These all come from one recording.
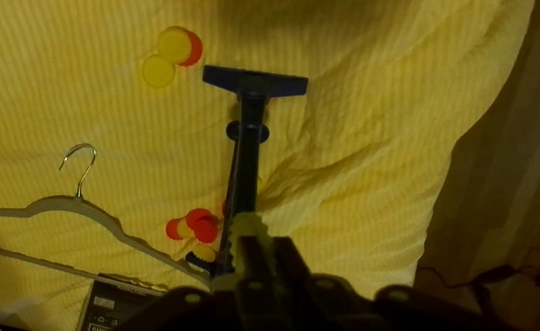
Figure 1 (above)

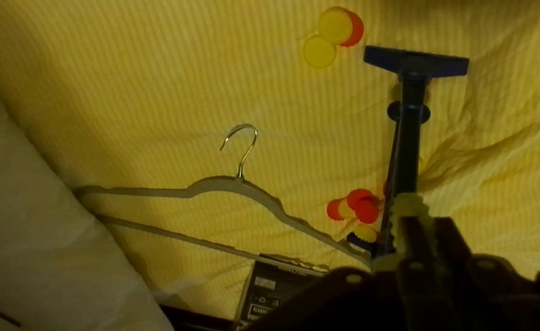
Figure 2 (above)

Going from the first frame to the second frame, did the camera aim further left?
Yes
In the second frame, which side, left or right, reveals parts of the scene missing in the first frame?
Left
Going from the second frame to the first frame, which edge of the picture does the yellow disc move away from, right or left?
Right
